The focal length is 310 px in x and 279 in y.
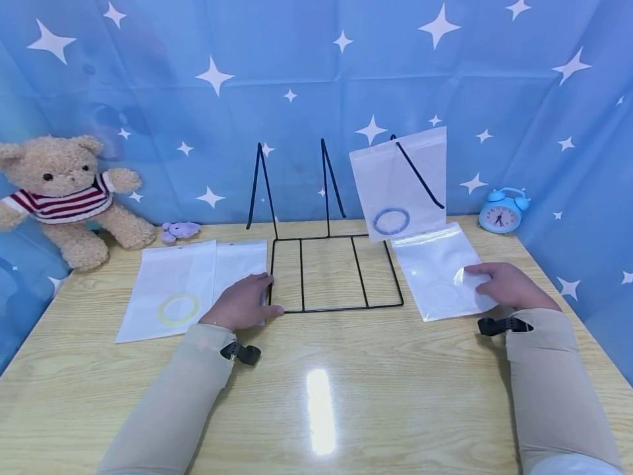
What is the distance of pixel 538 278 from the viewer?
24.81 inches

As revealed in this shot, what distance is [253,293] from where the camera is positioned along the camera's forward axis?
55.0cm

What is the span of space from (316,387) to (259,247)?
348 millimetres

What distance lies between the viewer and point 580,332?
1.782 feet

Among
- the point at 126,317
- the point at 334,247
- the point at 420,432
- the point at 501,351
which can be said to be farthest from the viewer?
the point at 334,247

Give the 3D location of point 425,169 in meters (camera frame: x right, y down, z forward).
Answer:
(0.181, -0.125, 0.513)

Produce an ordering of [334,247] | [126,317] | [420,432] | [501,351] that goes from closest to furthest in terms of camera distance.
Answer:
[420,432]
[501,351]
[126,317]
[334,247]

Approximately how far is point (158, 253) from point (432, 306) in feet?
1.925

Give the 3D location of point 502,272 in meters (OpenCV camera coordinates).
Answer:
(0.314, 0.065, 0.516)

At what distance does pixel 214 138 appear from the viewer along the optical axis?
2.019 feet

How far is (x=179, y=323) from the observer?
56.6 centimetres

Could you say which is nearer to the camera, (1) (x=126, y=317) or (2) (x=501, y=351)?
(2) (x=501, y=351)

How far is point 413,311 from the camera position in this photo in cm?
58.6

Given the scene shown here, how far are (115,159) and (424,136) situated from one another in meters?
0.599

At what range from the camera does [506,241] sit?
726 millimetres

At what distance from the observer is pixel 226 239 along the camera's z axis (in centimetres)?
73.1

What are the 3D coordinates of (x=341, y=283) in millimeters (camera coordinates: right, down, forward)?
(51, 105, 634)

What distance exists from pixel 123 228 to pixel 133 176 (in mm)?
129

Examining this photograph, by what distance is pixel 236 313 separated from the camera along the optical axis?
50.1cm

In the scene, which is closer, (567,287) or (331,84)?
(331,84)

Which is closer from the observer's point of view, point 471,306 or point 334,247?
point 471,306

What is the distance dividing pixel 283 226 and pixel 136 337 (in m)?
0.396

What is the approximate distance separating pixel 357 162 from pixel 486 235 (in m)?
0.444
